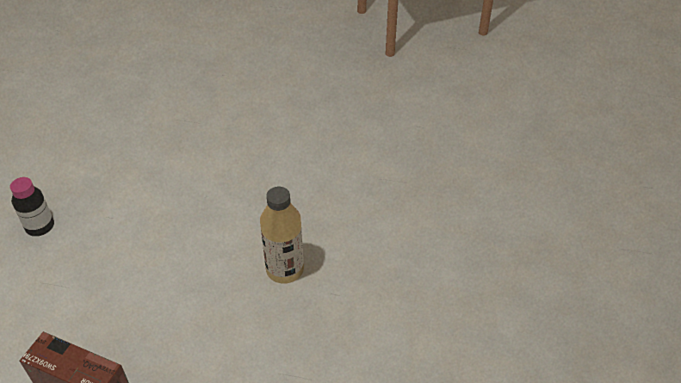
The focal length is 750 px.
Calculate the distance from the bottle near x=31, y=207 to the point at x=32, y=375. 0.347 m.
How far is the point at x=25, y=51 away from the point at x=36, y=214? 0.478 m.
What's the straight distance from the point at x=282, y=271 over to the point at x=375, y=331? 0.150 m.
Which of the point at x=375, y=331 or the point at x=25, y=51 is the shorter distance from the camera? The point at x=375, y=331.
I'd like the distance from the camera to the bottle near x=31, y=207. 1.052 m.
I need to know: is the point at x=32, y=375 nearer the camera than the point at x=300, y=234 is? Yes.
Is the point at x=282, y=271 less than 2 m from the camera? Yes.
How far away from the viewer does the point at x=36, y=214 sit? 1.065 m.
